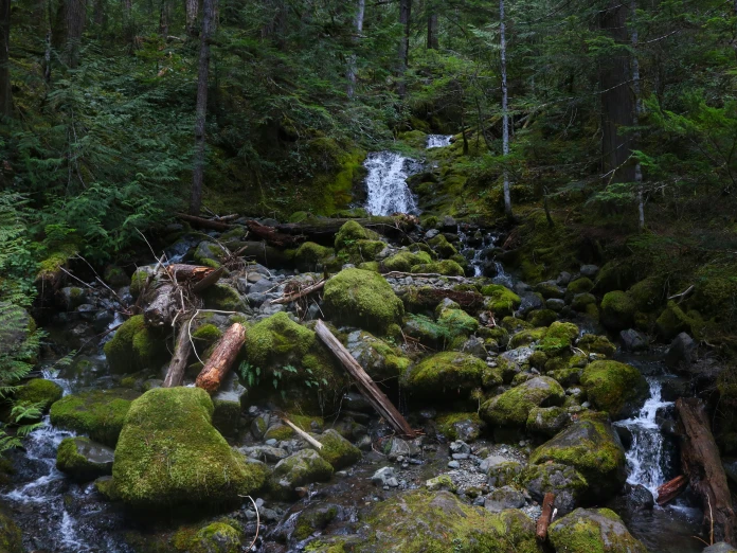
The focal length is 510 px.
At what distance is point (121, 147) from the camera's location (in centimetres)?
1207

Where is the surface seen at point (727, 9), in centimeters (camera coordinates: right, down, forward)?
(666, -495, 943)

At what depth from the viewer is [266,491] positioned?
5.75 meters

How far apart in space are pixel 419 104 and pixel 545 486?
71.9 ft

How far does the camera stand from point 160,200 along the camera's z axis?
12.1m

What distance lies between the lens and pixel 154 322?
7692 millimetres

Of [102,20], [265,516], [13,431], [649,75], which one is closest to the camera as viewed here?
[265,516]

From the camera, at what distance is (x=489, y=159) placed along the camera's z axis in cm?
1220

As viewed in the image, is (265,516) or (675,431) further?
(675,431)

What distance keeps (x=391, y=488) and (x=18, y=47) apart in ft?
58.2

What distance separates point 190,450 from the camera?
5.44m

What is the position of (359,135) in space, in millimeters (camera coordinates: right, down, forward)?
(-254, -4056, 14771)

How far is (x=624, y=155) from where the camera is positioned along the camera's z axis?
11.6 m

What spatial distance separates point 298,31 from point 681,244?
1103cm

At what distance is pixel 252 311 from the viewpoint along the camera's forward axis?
904 cm

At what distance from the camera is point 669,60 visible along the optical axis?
10645mm

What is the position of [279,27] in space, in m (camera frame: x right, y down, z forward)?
(-2.63, -7.33, 15.18)

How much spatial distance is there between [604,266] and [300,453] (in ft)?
27.2

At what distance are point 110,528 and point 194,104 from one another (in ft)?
42.7

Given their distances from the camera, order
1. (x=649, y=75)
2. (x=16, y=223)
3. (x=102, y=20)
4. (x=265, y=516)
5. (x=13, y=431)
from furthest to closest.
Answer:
(x=102, y=20)
(x=649, y=75)
(x=16, y=223)
(x=13, y=431)
(x=265, y=516)

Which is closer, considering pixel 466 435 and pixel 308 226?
pixel 466 435

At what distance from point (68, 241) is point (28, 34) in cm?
1115
